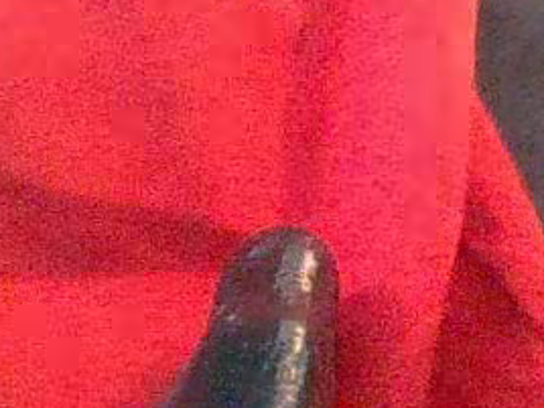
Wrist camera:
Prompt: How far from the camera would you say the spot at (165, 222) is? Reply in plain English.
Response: Seen from the camera, the spot at (165, 222) lies at a depth of 11.5 cm.

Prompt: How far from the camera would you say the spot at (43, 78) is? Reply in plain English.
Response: Seen from the camera, the spot at (43, 78) lies at a depth of 11.9 cm.

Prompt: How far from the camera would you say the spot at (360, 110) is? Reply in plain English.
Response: Seen from the camera, the spot at (360, 110) lies at a depth of 11.7 cm.

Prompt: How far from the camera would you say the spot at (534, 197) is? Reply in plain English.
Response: Seen from the camera, the spot at (534, 197) lies at a depth of 12.4 cm.

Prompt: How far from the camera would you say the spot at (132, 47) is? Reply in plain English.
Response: Seen from the camera, the spot at (132, 47) lies at a depth of 12.1 cm.

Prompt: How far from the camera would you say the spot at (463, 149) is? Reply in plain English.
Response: Seen from the camera, the spot at (463, 149) lies at a depth of 11.5 cm.

